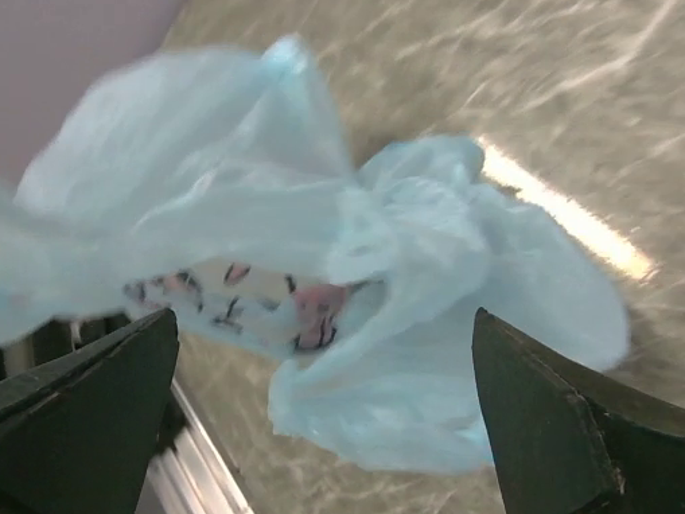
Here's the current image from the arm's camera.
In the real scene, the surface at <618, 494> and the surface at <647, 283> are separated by 295 millimeters, point to point.
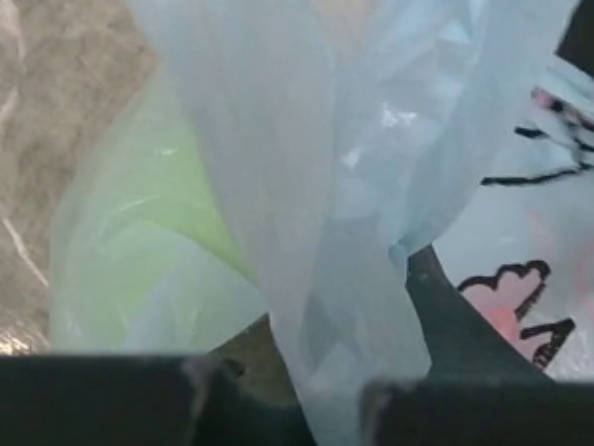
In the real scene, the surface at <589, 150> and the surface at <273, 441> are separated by 188 millimeters, point to point.
